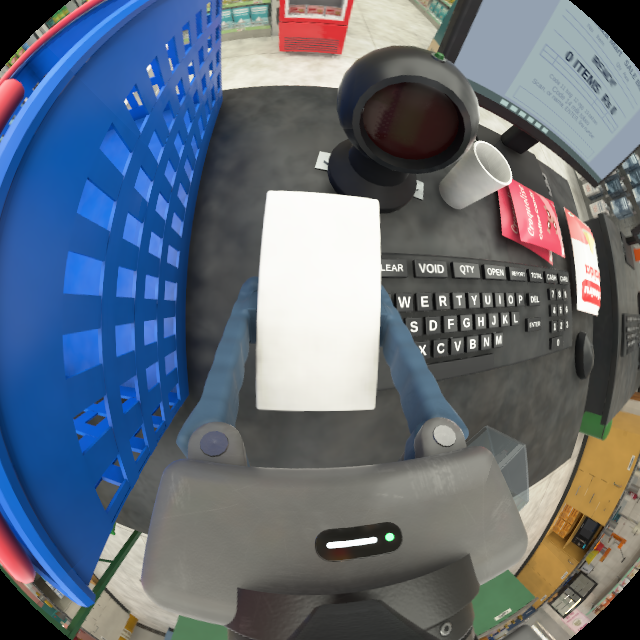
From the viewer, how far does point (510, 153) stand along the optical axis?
0.916ft

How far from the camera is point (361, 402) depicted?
0.135 m

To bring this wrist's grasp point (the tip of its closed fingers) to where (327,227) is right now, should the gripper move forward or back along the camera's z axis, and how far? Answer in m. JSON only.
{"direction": "back", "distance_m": 0.042}

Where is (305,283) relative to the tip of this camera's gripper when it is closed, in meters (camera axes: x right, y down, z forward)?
(-0.004, -0.006, -0.044)

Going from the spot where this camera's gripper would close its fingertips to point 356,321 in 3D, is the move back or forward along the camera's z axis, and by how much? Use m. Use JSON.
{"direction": "back", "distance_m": 0.041}

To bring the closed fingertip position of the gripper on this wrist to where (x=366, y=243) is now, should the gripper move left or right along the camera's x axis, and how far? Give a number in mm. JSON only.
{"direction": "right", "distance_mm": 31}

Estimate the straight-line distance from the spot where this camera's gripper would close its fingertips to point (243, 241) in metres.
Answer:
0.124

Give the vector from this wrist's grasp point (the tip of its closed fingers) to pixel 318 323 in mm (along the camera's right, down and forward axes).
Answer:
(3, 16, -43)

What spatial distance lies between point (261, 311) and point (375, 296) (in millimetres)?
64

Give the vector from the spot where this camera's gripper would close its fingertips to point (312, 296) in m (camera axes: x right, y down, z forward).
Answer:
(0.000, 0.001, -0.043)

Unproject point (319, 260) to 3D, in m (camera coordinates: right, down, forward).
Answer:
(0.000, -0.033, 0.133)

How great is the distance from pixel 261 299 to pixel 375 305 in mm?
64

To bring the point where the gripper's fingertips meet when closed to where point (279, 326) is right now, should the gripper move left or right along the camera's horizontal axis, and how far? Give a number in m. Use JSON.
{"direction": "left", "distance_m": 0.018}

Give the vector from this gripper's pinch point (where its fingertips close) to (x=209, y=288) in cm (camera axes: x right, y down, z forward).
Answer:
(-11.3, -1.9, 6.2)

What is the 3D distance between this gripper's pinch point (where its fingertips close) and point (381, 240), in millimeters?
133

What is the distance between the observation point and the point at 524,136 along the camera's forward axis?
233 millimetres

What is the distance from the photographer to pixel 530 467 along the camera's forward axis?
287mm

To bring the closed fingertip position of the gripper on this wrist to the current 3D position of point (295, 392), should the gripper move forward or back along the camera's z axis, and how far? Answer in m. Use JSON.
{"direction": "back", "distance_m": 0.045}

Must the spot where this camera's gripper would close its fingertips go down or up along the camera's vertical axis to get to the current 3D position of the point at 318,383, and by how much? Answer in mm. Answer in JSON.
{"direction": "down", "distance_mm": 49}

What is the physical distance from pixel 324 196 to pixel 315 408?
0.125m
